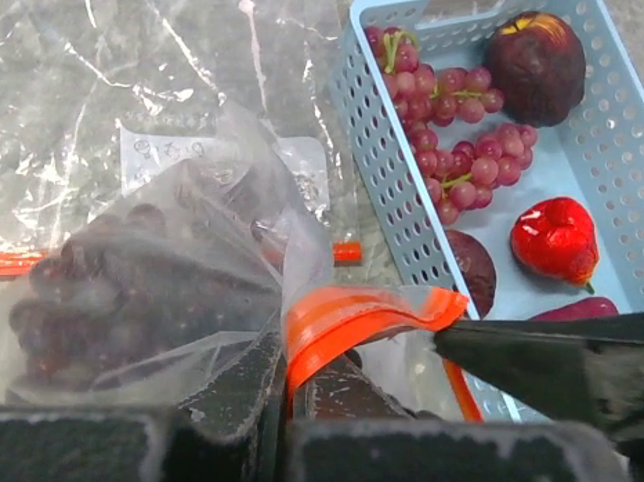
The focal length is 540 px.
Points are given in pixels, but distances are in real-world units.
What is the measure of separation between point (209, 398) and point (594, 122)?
0.43 meters

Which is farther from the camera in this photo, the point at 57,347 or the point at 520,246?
the point at 520,246

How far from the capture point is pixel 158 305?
0.962ft

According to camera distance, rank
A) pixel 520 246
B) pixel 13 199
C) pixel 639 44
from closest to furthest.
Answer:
pixel 13 199 < pixel 520 246 < pixel 639 44

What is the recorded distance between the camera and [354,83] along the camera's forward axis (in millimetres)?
361

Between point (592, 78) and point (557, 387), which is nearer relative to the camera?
point (557, 387)

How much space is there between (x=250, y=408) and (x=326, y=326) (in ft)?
0.15

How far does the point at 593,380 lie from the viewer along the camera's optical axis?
161 mm

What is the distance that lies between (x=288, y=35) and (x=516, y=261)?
9.72 inches

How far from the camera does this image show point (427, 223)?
329mm

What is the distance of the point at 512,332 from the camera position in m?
0.17

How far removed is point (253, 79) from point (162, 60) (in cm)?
6.4

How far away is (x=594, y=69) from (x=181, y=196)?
0.33 m

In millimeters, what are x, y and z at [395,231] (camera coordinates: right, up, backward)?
(50, 6, -370)

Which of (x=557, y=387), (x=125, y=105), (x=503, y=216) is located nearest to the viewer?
(x=557, y=387)

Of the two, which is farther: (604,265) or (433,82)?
(604,265)

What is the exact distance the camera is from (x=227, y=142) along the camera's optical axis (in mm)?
369

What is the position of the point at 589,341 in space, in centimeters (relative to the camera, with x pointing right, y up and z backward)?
(7.7, -2.9, -15.3)

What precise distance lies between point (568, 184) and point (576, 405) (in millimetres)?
328

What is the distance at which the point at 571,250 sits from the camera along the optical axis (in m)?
0.39

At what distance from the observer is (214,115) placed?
1.241 ft

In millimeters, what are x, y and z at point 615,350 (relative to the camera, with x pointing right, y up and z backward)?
(83, -31, -150)

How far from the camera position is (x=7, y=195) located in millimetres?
326
